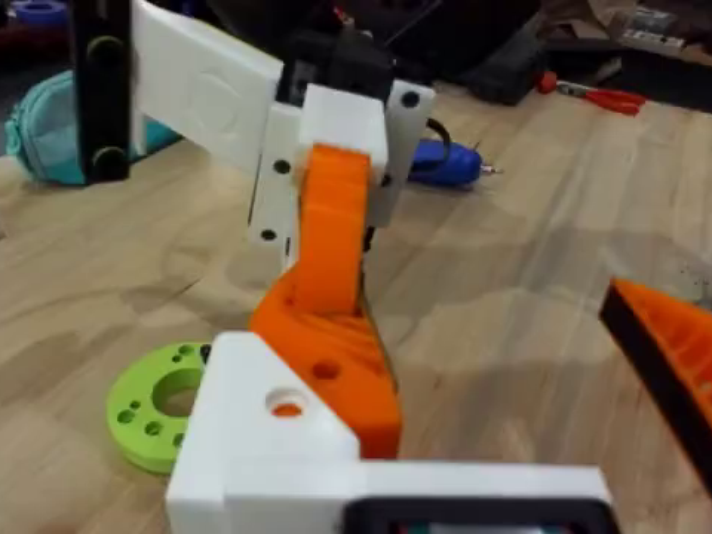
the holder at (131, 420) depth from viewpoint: 0.32 m
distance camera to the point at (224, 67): 0.26 m
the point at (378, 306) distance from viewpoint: 0.43 m
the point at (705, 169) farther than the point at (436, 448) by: 0.34 m
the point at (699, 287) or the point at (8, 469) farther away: the point at (699, 287)
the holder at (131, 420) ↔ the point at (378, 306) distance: 0.20 m
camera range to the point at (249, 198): 0.55 m
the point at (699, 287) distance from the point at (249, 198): 0.43 m
